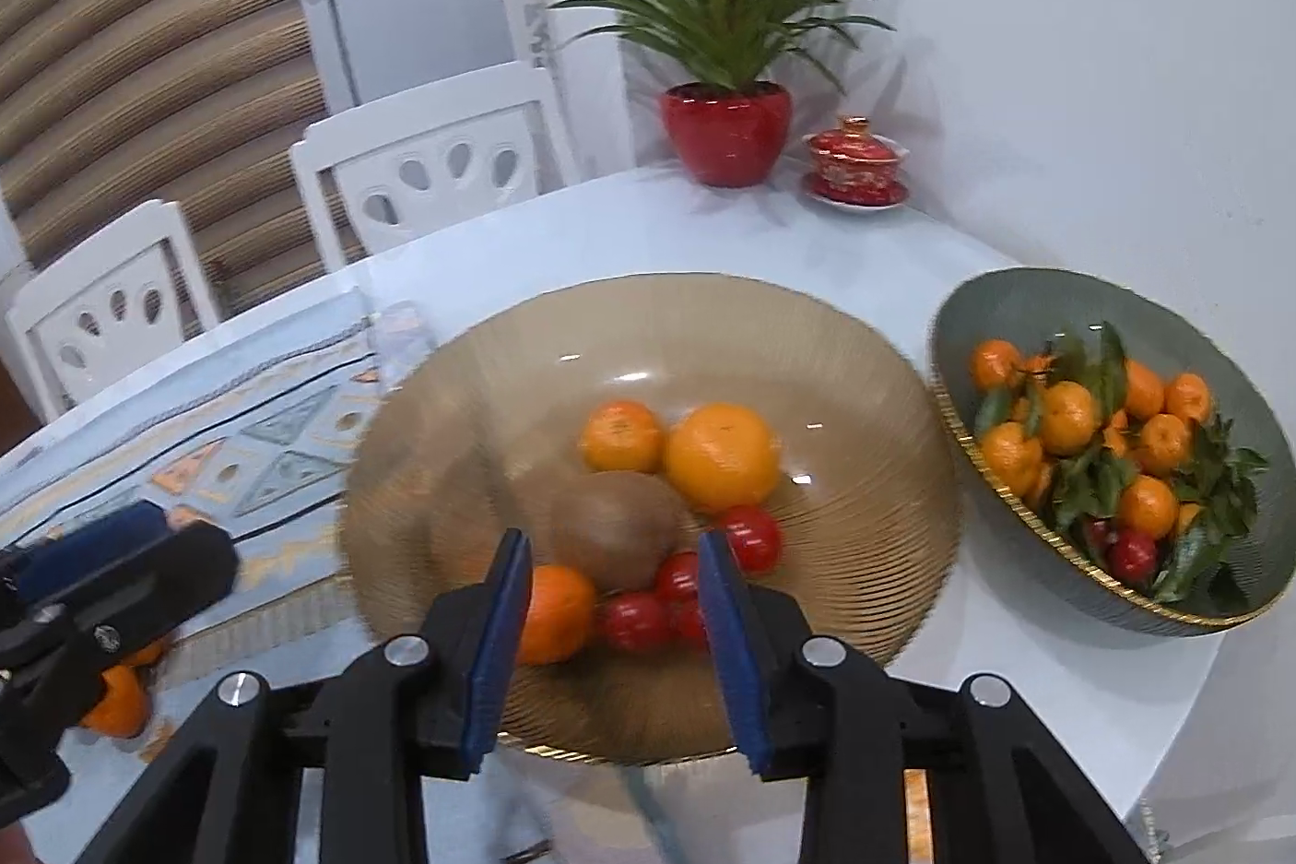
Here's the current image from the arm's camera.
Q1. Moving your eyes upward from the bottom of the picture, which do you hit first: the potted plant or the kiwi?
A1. The kiwi

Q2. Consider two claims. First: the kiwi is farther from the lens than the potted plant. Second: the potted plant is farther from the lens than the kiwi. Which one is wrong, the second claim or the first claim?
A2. The first claim

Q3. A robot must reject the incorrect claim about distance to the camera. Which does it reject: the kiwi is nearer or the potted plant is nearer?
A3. The potted plant is nearer

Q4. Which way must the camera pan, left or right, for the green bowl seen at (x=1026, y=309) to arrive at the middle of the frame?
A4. Right

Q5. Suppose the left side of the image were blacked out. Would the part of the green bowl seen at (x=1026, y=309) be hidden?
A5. No

